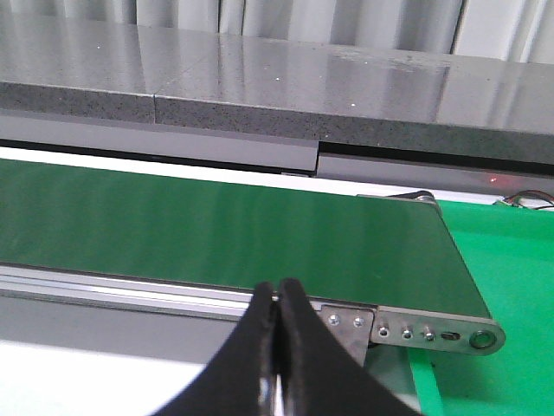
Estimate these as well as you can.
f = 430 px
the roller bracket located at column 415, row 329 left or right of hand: Right.
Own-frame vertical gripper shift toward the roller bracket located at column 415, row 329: Down.
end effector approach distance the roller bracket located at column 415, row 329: 13 cm.
